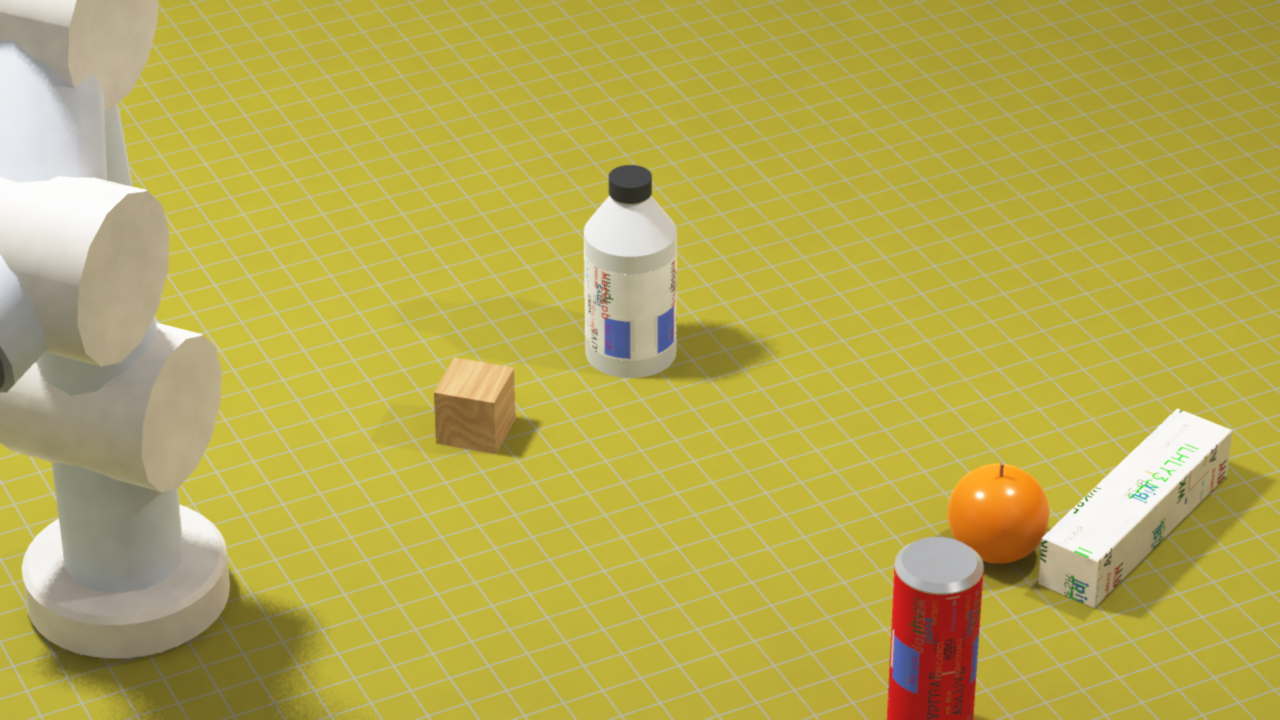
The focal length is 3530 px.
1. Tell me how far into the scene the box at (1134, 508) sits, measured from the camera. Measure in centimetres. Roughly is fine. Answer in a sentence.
The camera is separated from the box at (1134, 508) by 230 centimetres.
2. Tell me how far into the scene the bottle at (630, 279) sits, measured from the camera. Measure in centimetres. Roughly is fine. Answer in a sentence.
The camera is separated from the bottle at (630, 279) by 244 centimetres.
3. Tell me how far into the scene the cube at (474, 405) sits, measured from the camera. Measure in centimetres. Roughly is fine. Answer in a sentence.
The camera is separated from the cube at (474, 405) by 239 centimetres.
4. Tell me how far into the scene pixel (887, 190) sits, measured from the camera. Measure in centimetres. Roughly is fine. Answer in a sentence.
The camera is separated from pixel (887, 190) by 269 centimetres.
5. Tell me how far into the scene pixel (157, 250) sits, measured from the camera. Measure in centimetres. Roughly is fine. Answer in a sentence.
The camera is separated from pixel (157, 250) by 197 centimetres.
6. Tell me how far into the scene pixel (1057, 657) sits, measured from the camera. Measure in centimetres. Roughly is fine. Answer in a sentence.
The camera is separated from pixel (1057, 657) by 223 centimetres.
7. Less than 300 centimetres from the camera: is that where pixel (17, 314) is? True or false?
True.
